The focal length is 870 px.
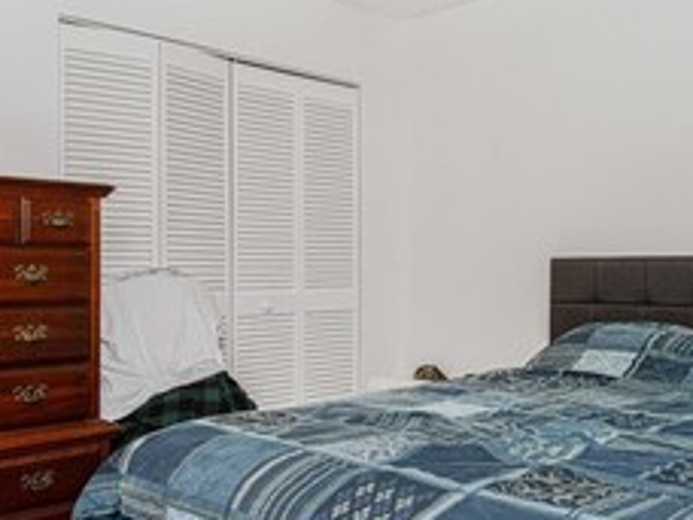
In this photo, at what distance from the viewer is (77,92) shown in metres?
3.92

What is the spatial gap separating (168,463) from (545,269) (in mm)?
2616

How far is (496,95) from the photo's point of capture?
4.66 metres

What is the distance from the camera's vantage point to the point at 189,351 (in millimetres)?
3948

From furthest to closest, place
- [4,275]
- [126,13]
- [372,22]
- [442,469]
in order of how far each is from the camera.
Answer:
1. [372,22]
2. [126,13]
3. [4,275]
4. [442,469]

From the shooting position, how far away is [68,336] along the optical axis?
130 inches

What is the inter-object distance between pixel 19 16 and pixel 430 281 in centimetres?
252

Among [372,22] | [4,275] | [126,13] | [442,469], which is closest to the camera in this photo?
[442,469]

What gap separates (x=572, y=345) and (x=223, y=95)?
2.14m

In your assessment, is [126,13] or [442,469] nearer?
[442,469]

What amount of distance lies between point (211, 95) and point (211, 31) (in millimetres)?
311

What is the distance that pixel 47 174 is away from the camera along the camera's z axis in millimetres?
3816

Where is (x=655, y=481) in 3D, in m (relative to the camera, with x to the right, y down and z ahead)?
(0.67, 0.47, 1.80)

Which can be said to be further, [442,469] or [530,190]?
[530,190]

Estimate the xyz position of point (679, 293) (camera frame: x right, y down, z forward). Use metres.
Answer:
(1.47, 0.15, 3.66)

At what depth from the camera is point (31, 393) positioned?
323 centimetres

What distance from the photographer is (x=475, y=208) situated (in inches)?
188

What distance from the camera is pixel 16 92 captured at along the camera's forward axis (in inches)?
147

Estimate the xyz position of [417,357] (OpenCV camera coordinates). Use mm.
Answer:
(450, 568, 5141)

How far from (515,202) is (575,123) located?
552mm

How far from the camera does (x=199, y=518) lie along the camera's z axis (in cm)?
210

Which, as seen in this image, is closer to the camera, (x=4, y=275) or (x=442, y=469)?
(x=442, y=469)

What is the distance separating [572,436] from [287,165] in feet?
9.17
